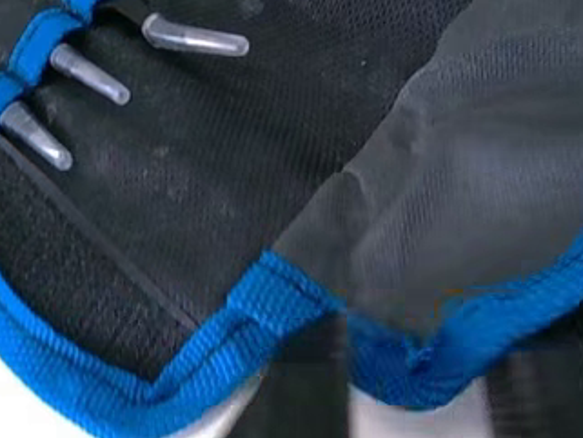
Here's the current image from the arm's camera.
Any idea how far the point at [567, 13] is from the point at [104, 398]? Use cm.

9.9 cm

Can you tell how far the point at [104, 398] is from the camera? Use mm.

123 mm

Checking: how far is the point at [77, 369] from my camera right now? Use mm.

128 mm

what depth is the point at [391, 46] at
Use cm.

13.2 cm

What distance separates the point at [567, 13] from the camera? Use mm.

112 mm

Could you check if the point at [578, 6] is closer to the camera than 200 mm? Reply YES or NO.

YES

